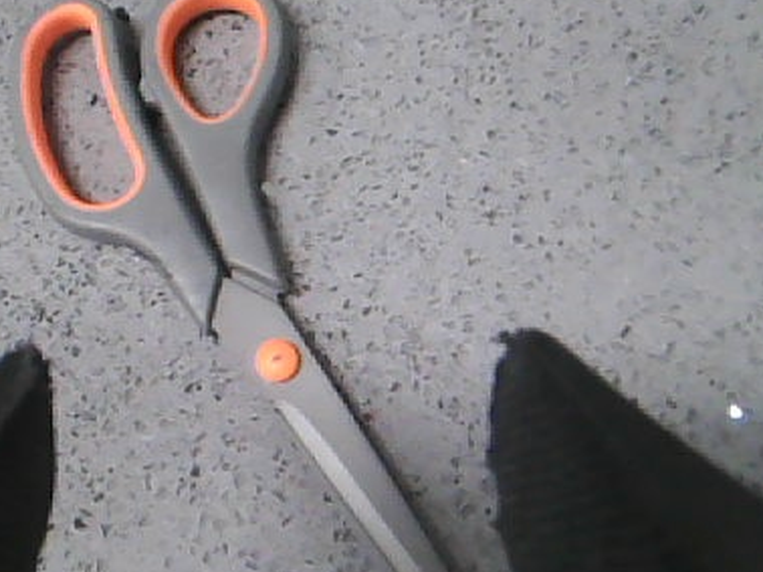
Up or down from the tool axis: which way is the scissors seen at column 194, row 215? down
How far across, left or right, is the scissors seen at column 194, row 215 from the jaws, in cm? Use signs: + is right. -2.0
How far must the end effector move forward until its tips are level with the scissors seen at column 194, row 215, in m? 0.122
